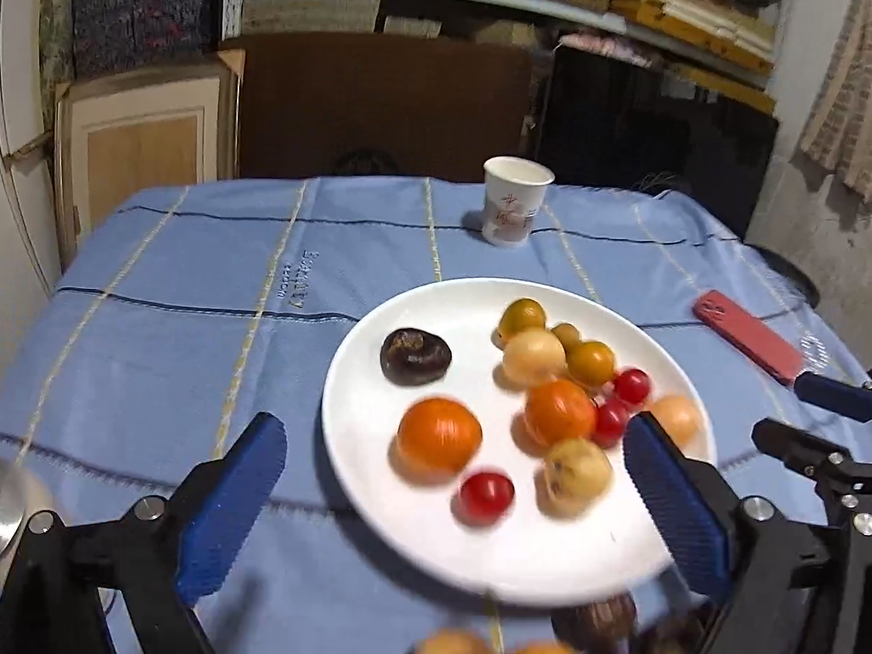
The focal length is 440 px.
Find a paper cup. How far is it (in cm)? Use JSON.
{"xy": [515, 201], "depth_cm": 43.9}
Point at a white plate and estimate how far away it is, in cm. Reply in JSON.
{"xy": [389, 514], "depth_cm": 20.4}
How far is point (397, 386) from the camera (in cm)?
29.0
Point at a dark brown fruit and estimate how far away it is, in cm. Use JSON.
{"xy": [416, 355], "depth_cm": 28.9}
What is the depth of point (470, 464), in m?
0.253
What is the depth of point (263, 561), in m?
0.188
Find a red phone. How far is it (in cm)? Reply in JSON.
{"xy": [749, 344], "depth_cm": 38.9}
